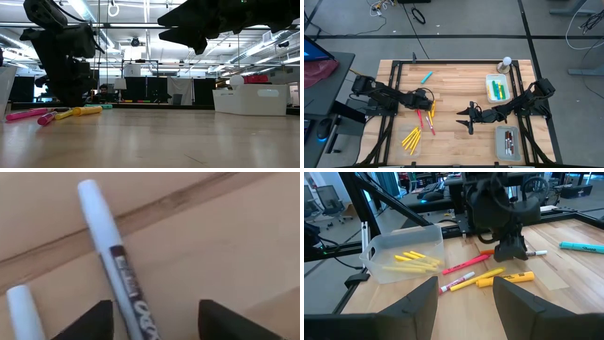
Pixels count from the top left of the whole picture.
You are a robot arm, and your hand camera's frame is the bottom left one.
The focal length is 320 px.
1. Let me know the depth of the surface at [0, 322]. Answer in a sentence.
Seen from the camera, the surface at [0, 322] lies at a depth of 4.7 in.
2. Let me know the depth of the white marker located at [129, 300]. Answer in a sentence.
Seen from the camera, the white marker located at [129, 300] lies at a depth of 4.4 in.
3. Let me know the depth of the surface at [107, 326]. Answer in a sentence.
Seen from the camera, the surface at [107, 326] lies at a depth of 3.5 in.
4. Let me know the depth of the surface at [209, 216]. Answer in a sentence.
Seen from the camera, the surface at [209, 216] lies at a depth of 5.0 in.
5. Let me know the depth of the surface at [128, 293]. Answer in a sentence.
Seen from the camera, the surface at [128, 293] lies at a depth of 4.4 in.
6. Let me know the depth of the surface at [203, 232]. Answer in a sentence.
Seen from the camera, the surface at [203, 232] lies at a depth of 4.9 in.
